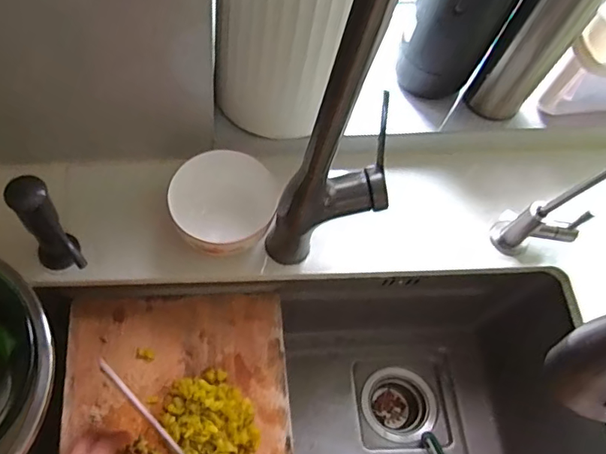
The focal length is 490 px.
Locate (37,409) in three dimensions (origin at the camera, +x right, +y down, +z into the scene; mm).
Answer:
(-210, 145, 341)

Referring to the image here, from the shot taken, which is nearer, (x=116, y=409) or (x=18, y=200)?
(x=18, y=200)

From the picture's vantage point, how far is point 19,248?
0.51 metres

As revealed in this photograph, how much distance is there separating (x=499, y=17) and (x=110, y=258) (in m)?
0.47

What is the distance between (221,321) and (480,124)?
39.6cm

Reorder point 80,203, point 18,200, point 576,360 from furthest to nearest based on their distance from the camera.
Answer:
point 80,203 → point 18,200 → point 576,360

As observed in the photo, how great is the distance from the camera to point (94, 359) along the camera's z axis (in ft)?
1.65

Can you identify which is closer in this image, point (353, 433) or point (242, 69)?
point (242, 69)

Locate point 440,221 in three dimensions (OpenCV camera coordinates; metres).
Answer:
(0.154, -0.001, 0.619)

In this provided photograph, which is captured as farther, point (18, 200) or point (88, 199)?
point (88, 199)

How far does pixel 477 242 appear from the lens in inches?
23.70

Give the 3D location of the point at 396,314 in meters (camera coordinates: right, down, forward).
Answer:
(0.130, 0.132, 0.742)

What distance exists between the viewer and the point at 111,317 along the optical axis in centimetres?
53.0

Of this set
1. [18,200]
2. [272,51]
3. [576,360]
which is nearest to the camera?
[576,360]

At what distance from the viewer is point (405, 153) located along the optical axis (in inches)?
25.79

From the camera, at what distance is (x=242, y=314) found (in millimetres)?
559

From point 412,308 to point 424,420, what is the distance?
161 mm

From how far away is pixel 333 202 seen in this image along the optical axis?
0.46 meters

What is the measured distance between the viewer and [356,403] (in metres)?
0.70

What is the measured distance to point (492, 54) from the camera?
0.60 metres

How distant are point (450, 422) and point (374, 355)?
136 mm

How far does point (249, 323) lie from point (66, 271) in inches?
8.52

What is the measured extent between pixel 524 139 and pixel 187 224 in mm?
411
